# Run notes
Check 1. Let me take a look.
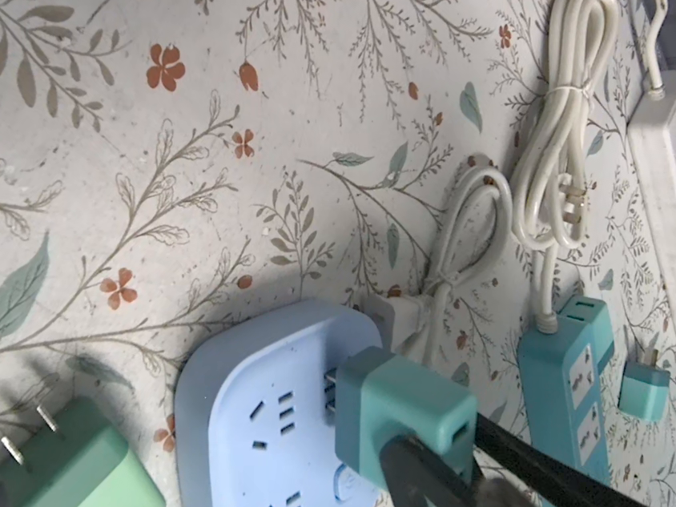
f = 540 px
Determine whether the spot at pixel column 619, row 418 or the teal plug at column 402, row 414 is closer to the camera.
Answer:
the teal plug at column 402, row 414
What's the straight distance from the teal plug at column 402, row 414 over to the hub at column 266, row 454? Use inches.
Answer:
2.2 inches
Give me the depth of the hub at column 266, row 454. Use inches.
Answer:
8.5 inches
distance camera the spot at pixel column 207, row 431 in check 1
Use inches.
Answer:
7.7 inches
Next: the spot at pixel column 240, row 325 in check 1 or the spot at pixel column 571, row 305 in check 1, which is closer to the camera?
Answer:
the spot at pixel column 240, row 325 in check 1
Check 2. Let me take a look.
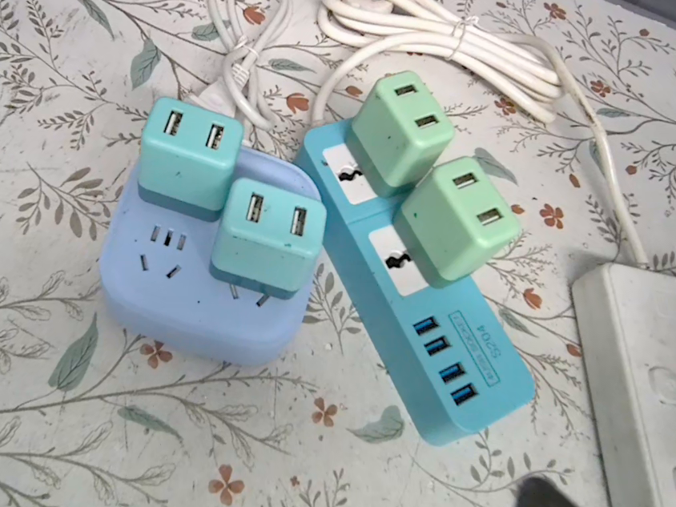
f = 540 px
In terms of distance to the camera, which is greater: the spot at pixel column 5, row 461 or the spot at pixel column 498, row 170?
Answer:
the spot at pixel column 498, row 170
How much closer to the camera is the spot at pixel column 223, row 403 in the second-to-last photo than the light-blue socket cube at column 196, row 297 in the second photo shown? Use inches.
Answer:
1.4 inches
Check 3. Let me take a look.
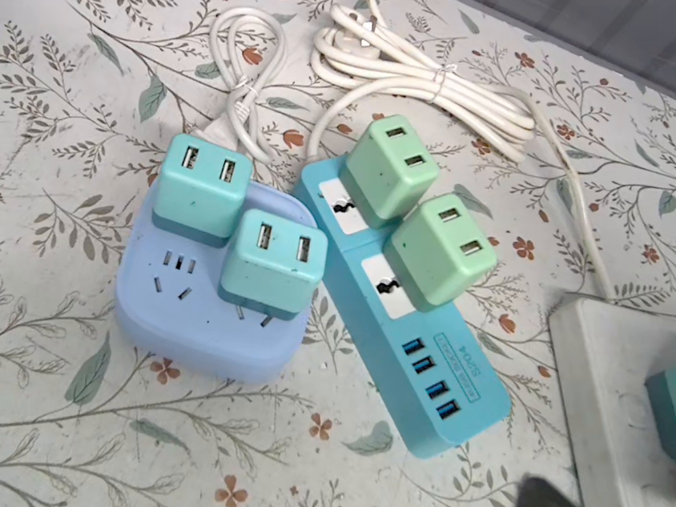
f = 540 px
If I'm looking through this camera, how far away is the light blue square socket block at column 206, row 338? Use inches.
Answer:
9.9 inches
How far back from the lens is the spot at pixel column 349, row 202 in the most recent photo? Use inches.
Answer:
12.6 inches
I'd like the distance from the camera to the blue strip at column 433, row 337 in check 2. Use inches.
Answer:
10.5 inches
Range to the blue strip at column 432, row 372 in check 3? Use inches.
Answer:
11.4 inches
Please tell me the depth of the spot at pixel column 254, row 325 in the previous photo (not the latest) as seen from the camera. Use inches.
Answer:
9.4 inches
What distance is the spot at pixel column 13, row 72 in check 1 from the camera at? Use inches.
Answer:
6.0 inches
